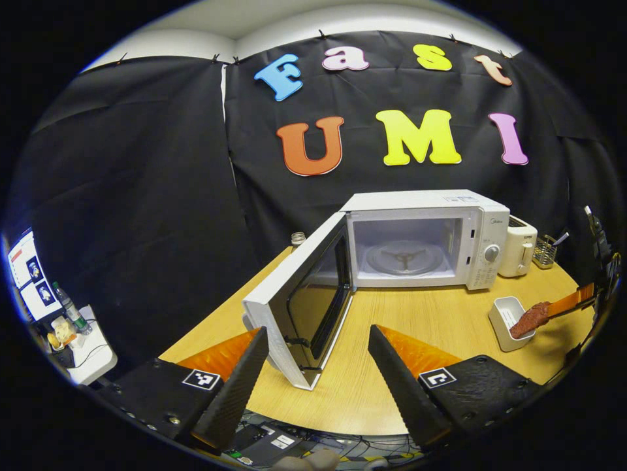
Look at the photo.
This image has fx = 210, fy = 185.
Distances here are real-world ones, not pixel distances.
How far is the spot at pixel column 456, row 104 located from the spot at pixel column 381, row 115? 0.382 meters.
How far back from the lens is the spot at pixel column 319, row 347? 0.292 meters.
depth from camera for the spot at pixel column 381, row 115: 0.728 meters.
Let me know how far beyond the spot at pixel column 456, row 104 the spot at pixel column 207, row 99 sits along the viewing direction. 0.124 meters.
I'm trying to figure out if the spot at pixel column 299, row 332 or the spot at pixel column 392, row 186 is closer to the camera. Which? The spot at pixel column 299, row 332.
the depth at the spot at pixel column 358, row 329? 0.397 meters.
